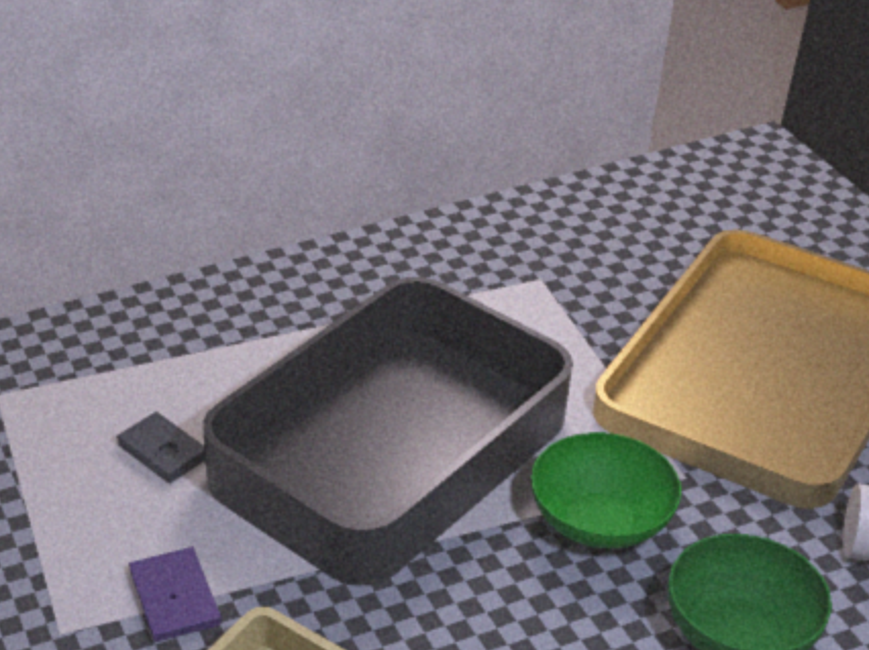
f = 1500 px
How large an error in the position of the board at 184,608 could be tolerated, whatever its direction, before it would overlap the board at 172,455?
0.078 m

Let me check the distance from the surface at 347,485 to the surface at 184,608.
0.177 m

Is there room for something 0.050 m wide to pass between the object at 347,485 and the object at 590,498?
no

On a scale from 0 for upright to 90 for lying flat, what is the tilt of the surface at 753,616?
89 degrees

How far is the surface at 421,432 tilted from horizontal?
0 degrees

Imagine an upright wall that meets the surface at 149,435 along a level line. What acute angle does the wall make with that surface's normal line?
0 degrees

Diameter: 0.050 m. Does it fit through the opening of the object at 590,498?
yes

